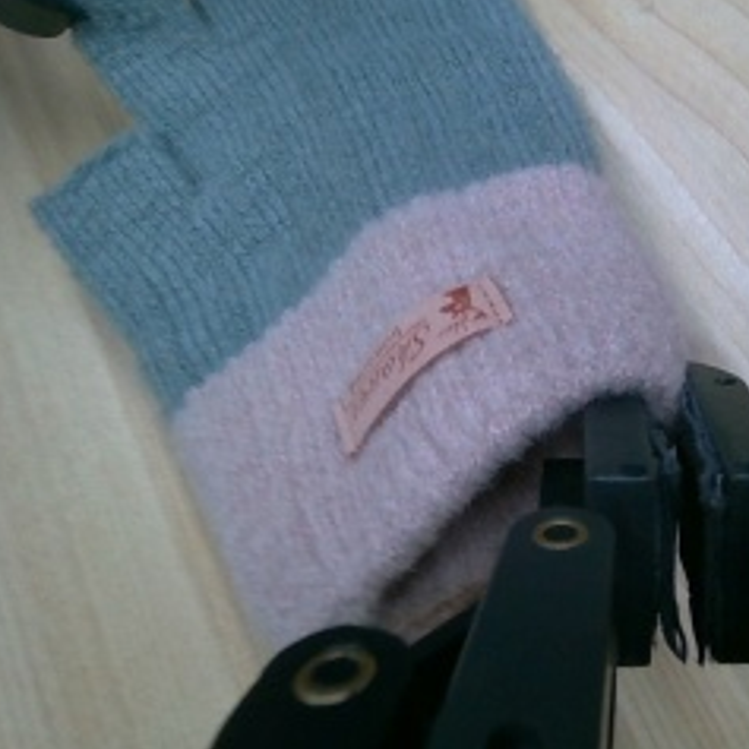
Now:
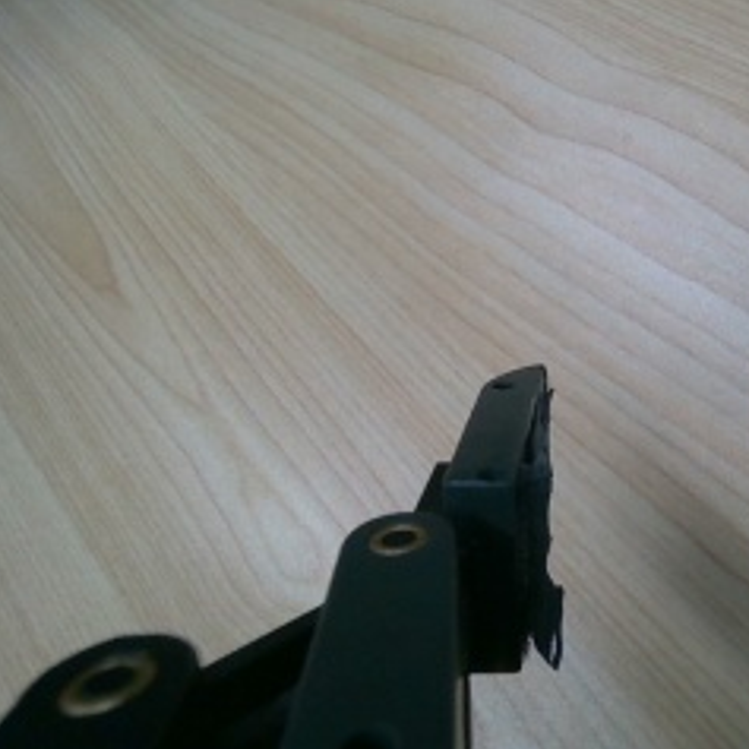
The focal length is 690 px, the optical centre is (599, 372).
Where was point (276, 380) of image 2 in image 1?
hidden
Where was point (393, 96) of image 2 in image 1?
[632, 117]
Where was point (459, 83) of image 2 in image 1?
[712, 128]
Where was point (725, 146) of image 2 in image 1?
out of view
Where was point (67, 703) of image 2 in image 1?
on the gripper
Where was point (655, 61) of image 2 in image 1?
out of view
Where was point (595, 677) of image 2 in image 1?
out of view
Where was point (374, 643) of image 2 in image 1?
on the gripper
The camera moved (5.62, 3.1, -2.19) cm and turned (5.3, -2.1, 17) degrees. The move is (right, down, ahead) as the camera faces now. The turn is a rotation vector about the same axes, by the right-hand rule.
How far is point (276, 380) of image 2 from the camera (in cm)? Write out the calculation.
Same point in image 1: hidden, so can't triangulate
Depth ≈ 16.2 cm
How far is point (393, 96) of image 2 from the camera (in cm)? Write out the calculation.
Same point in image 1: (632, 117)
Lens distortion: small
Corrected for the turn = (632, 117) rotated by (-5.3, 2.1, -17) degrees = (591, 184)
Disparity in x = 591 − 393 = 198 px
Pixels from centre = 591 − 599 = -8 px
Depth = (focal length × move right − pixels from centre × move ahead) / disparity = (690 × 5.62 − (-8) × (-2.19)) / 198 = (3877.8 − 17.52) / 198 = 3860.28 / 198 = 19.5 cm
